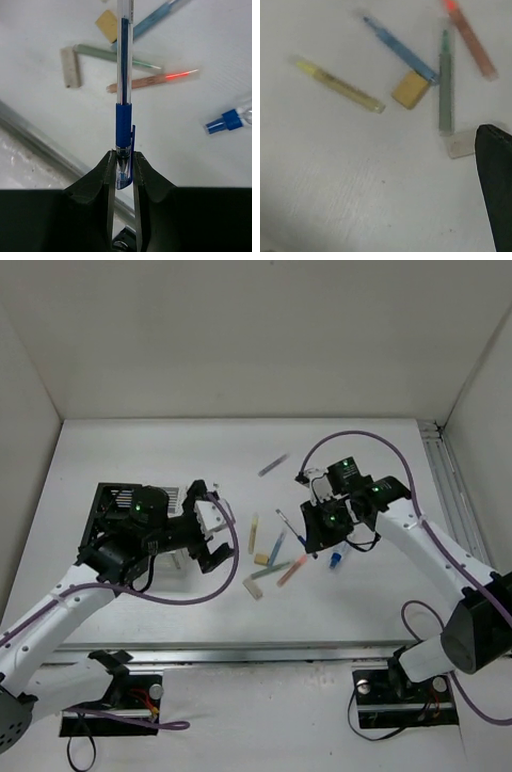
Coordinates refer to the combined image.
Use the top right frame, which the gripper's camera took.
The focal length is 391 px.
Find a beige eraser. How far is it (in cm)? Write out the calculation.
Location: (409, 91)
Edges: (399, 104), (420, 77)
Size in the image = sqrt((420 - 399)^2 + (104 - 77)^2) = 34 px
Actual size ≈ 3.3 cm
Depth = focal length * actual size / size in the image = 391 * 3.3 / 34 = 37.9 cm
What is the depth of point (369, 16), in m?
0.421
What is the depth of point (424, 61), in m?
0.391
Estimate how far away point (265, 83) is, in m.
0.427
